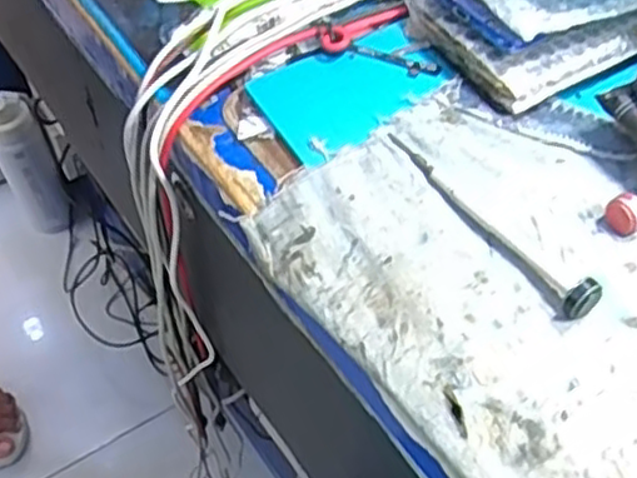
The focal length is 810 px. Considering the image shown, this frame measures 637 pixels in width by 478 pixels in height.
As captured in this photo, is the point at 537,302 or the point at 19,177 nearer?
the point at 537,302

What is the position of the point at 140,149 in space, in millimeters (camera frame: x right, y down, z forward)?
(-95, -48, 431)

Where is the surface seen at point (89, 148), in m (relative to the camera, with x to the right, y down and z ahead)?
(-0.349, -0.138, 1.230)

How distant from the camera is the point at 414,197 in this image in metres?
0.372

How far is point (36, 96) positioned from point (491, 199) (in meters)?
0.937

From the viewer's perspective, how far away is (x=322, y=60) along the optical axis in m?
0.429

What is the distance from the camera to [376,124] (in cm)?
39.6

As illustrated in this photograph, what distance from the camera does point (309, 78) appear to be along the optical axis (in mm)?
423

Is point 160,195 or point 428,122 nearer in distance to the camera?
point 428,122

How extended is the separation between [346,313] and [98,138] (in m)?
0.959

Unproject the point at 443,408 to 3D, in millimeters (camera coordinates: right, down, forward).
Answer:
(48, 66, 310)

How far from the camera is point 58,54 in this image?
1097mm

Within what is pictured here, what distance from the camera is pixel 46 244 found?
1.423 metres

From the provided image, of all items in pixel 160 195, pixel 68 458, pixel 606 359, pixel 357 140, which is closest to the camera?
pixel 606 359

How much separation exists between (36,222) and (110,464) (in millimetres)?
475

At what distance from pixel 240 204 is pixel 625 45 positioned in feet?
0.692

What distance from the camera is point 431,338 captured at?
327mm

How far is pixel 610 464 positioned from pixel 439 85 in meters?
0.207

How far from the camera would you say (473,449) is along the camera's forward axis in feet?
0.984

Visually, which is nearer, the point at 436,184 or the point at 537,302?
the point at 537,302

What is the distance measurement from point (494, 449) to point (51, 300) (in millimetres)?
1252

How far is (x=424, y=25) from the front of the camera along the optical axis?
0.435 metres

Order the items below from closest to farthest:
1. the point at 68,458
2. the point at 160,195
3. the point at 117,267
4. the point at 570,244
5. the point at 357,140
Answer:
the point at 570,244 → the point at 357,140 → the point at 160,195 → the point at 68,458 → the point at 117,267
